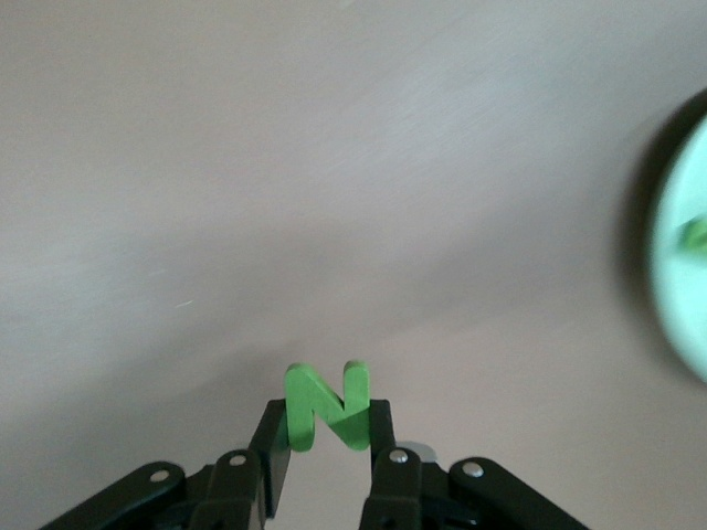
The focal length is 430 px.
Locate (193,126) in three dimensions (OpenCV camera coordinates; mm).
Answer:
(-84, -72, 219)

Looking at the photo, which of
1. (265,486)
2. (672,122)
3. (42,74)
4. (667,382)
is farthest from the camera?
(667,382)

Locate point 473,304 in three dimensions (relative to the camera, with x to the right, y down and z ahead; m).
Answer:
(0.068, 0.022, 0.247)

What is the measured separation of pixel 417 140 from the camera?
0.230 meters

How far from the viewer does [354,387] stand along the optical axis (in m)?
0.152

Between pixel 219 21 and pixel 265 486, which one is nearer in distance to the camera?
pixel 265 486

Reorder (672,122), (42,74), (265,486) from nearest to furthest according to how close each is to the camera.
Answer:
1. (265,486)
2. (42,74)
3. (672,122)

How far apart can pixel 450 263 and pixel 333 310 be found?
0.234 feet

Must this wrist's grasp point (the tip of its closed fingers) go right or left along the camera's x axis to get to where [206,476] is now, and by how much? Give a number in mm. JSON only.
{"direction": "left", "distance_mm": 31}

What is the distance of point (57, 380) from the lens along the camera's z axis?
233 mm

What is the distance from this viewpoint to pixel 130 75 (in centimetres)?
21.3

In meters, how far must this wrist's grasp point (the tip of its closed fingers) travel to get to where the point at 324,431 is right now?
0.095

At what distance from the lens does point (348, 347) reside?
0.244m

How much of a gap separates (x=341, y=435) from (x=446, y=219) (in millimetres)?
134

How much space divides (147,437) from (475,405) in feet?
0.630

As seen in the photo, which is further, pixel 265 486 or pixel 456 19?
pixel 456 19

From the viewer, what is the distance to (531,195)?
0.240m

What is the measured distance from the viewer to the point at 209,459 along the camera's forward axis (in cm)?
24.7

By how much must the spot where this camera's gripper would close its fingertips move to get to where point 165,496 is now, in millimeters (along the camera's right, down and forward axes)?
(-36, -4, -61)

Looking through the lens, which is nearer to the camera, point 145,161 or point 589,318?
point 145,161

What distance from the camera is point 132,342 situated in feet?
0.765

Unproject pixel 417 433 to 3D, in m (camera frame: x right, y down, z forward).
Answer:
(0.037, 0.100, 0.256)

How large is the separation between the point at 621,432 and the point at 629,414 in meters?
0.012

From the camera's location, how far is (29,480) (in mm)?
240

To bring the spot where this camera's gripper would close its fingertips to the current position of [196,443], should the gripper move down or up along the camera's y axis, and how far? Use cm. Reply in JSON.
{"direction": "down", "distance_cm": 4.2}

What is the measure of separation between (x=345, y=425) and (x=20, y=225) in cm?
19.9

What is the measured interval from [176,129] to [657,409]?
0.329m
